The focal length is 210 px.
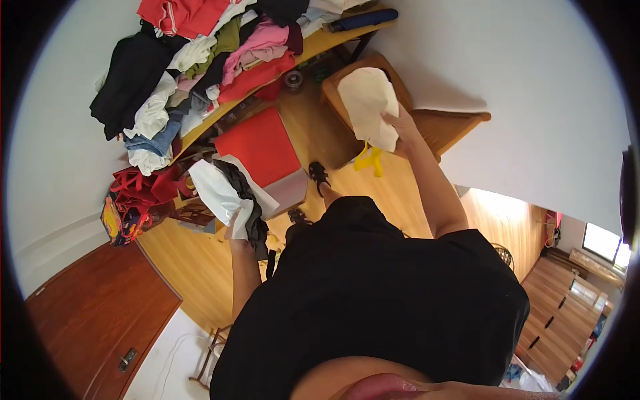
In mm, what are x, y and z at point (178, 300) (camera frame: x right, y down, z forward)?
(-1449, 1031, 1492)

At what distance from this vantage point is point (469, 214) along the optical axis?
1.671 m

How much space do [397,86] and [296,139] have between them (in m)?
0.795

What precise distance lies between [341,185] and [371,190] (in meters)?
0.244

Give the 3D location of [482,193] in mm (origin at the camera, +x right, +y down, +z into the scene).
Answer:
(1598, -44, 1607)

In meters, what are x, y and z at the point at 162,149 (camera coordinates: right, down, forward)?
(-0.558, -0.170, 0.541)

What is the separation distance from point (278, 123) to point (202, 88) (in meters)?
0.480

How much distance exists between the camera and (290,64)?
0.621m

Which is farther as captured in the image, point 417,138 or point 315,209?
point 315,209

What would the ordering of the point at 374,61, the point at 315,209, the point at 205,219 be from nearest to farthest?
1. the point at 374,61
2. the point at 205,219
3. the point at 315,209

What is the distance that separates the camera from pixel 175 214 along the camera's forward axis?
3.684 ft

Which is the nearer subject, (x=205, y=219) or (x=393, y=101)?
(x=393, y=101)

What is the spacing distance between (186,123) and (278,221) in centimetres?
103.2

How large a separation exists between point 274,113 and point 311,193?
0.623 meters

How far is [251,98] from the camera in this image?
1.261 metres

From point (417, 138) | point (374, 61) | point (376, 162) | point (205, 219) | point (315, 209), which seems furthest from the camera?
point (315, 209)

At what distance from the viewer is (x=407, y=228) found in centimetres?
158.8

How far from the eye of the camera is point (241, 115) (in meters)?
1.276

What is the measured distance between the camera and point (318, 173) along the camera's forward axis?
1.407 m

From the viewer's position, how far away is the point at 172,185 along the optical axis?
100.4 cm

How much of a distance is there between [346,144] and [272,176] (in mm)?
666

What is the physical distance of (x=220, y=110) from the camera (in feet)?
2.151
